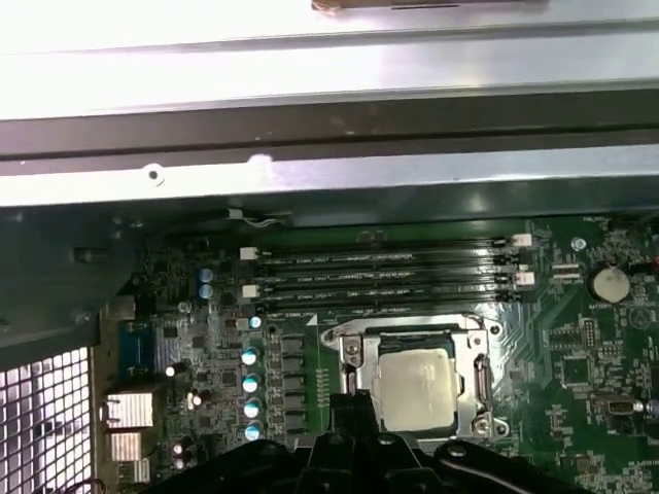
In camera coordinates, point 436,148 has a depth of 8.6 cm.
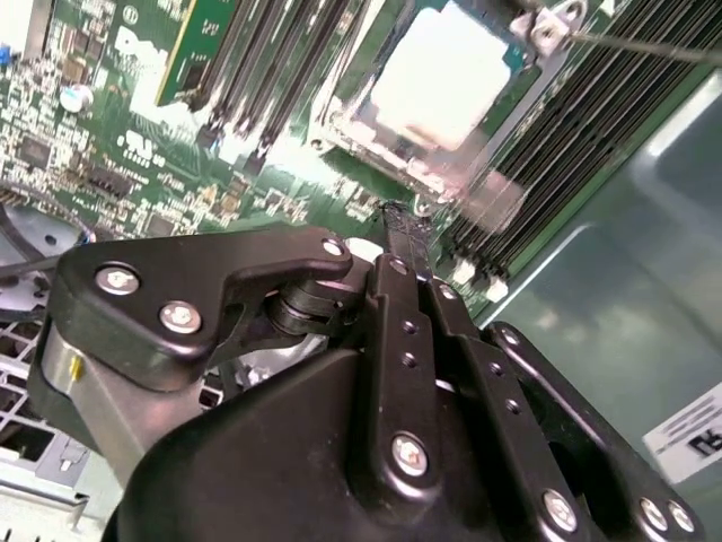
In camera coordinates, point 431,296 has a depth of 12.1 cm.
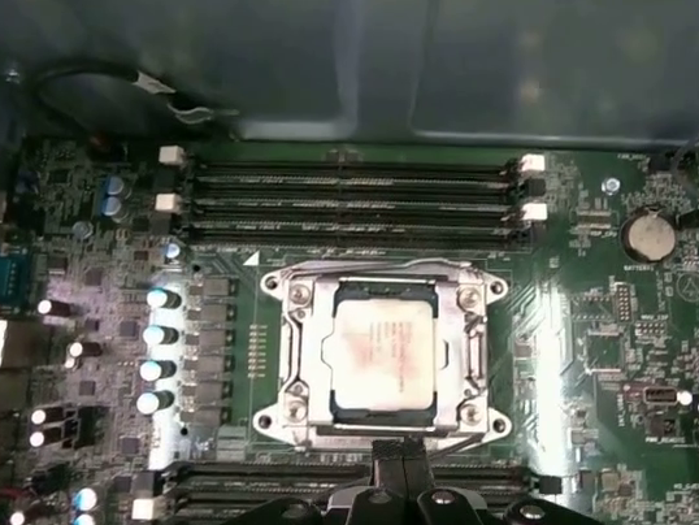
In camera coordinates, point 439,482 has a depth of 19.6 cm.
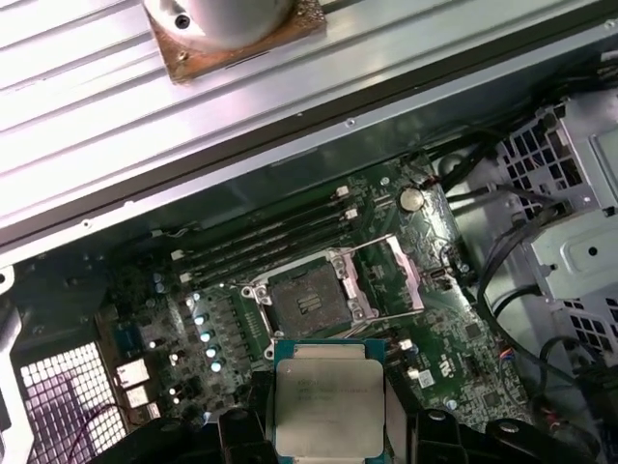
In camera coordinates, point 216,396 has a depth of 32.2 cm.
